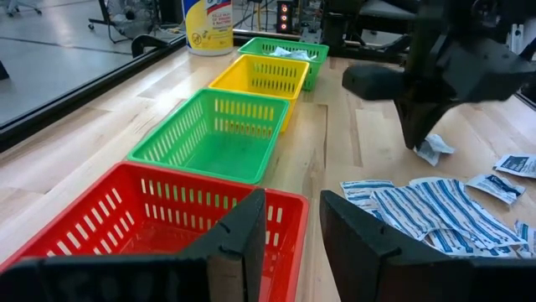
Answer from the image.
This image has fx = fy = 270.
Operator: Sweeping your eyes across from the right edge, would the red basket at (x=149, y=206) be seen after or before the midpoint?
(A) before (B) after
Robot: (B) after
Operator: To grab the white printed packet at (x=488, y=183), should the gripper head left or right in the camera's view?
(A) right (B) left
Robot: (A) right
